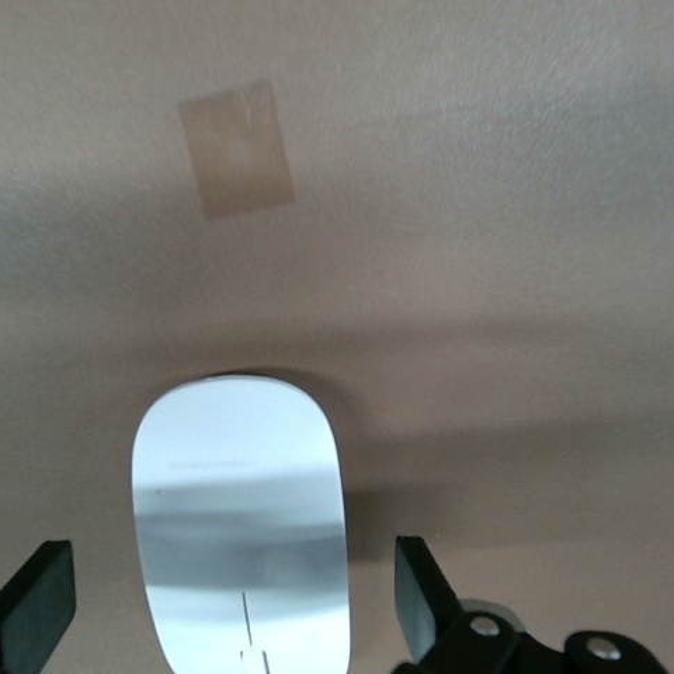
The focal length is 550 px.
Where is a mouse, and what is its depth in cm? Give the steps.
Position in the image: (236, 473)
Edges: (136, 533), (345, 520)
Apparent span = √((345 - 136)² + (533 - 520)²) = 209 px
Physical span ≈ 6.3 cm
Distance = focal length × physical span / apparent span = 550 × 6.3 / 209 = 16.6 cm
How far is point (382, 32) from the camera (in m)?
0.128
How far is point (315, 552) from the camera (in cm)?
16.1
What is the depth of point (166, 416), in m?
0.156
